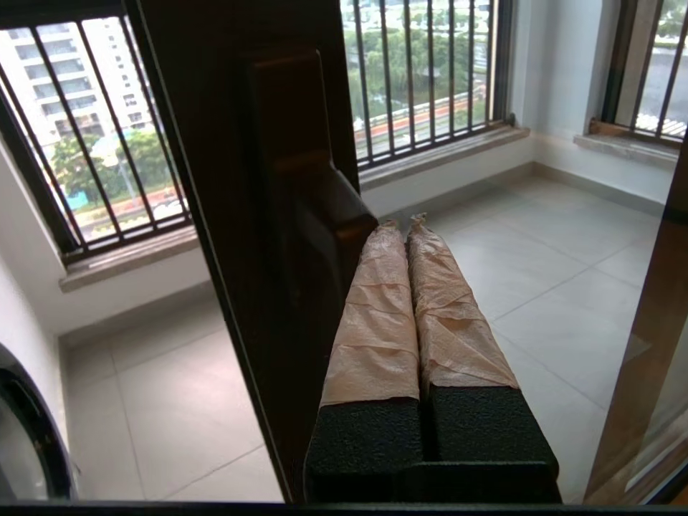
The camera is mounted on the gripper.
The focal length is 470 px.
Which is farther out, the spot at <436, 80> or the spot at <162, 336>? Answer in JSON.
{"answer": "spot at <436, 80>"}
Taking 3 metres as the threshold, is the spot at <509, 228> beyond it from the camera? Answer in JSON.
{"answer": false}
Compute the depth of the spot at <587, 352> in camera coordinates. In metres, please. No need to be exact. Answer in JSON.
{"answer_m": 1.6}
Give me the range from the camera to the spot at <471, 261>. In metres, please. No need to be exact. Answer in JSON.
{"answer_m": 2.1}
